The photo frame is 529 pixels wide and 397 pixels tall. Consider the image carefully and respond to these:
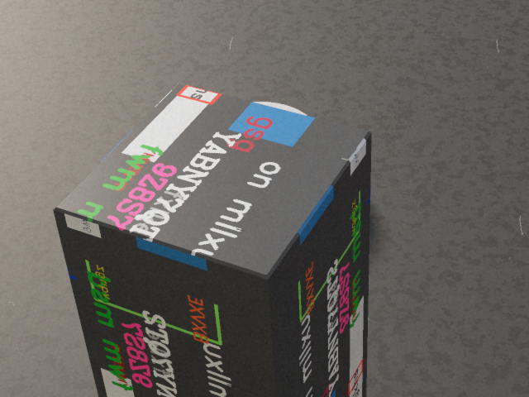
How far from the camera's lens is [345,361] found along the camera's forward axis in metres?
0.38

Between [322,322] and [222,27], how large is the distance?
0.48 metres

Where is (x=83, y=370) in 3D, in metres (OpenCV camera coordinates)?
(-0.094, 0.089, 0.530)

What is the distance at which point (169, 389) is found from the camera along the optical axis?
1.131ft

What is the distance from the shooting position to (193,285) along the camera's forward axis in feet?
0.99

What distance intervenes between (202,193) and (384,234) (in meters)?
0.30

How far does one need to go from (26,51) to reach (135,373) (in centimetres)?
47.9

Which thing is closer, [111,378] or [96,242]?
[96,242]

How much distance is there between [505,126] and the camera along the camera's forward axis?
67.2 centimetres

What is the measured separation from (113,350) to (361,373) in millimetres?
109

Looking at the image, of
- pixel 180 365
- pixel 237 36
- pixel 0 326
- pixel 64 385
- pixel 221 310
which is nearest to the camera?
pixel 221 310

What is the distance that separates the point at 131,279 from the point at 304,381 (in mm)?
70

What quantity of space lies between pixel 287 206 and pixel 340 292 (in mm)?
55

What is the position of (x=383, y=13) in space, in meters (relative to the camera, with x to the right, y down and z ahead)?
(0.092, -0.143, 0.791)

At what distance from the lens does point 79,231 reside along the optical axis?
313 mm

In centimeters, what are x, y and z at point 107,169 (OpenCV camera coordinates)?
(-5.0, -0.9, 32.6)

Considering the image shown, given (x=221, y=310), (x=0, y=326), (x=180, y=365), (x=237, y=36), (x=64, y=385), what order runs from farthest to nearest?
(x=237, y=36) → (x=0, y=326) → (x=64, y=385) → (x=180, y=365) → (x=221, y=310)

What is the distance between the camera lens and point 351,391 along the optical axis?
39.9cm

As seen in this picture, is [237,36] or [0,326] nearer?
[0,326]

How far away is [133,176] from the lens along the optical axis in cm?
32.2

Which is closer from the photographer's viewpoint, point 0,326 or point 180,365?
point 180,365

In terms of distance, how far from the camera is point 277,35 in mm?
774

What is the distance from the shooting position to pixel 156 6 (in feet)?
2.69
